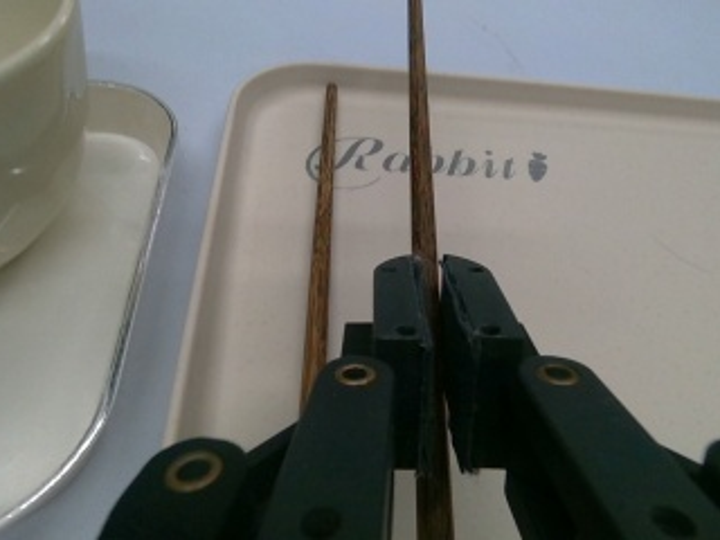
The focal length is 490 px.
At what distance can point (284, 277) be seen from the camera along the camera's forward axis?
0.500 feet

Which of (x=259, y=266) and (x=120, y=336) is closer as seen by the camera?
(x=120, y=336)

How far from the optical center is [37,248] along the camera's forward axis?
149 mm

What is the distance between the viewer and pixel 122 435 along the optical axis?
11.8 cm

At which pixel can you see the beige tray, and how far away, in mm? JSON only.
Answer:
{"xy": [631, 226], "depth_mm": 186}

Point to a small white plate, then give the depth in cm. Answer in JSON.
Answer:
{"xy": [37, 372], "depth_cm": 12.5}

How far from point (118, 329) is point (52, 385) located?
0.020 m

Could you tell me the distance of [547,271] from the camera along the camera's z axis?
6.55 inches

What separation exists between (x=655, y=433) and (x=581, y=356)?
2.8 cm

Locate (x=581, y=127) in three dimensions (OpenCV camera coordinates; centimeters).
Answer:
(10.5, -6.8, 22.6)

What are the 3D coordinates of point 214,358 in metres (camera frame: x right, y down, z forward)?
(-0.039, 0.024, 0.132)

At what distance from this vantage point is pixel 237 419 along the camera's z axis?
0.123 metres

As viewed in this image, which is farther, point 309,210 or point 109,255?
point 309,210

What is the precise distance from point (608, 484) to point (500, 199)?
5.87 inches

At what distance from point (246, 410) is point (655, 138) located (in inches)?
8.78

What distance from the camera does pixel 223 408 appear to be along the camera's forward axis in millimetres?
124

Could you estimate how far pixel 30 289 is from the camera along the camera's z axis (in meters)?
0.140

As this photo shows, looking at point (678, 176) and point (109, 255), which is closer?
point (109, 255)

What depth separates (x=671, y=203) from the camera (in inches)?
7.80
